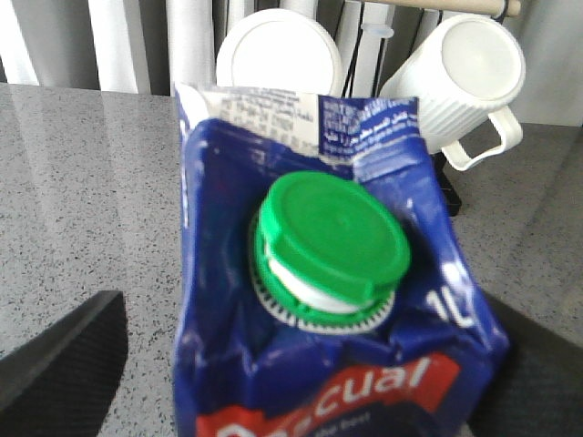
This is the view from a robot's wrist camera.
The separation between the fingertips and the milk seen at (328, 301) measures 3.8 centimetres.
